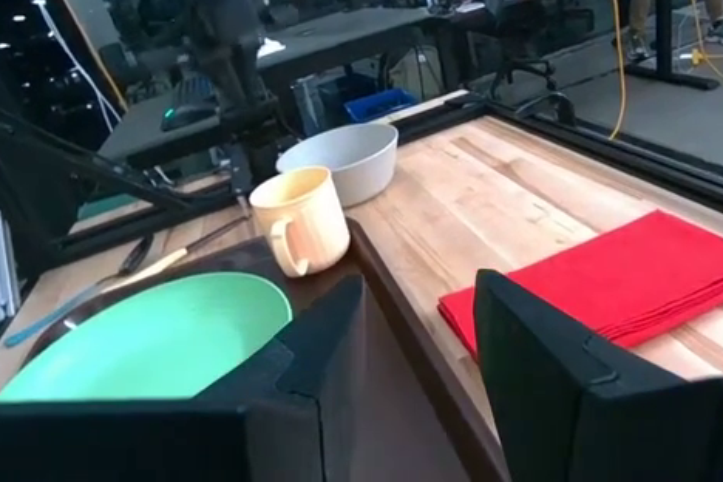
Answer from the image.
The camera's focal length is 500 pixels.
Question: In the wrist camera image, does the green plate at (x=162, y=343) need to be moved right or left to be at the tan mug?
Answer: right

Question: In the direction the gripper is pointing, would moving 20 cm take the fingertips beyond the tan mug? Yes or no?
Answer: No

Question: With respect to the tan mug, does the green plate at (x=162, y=343) appear down or up in the frame?
Answer: down

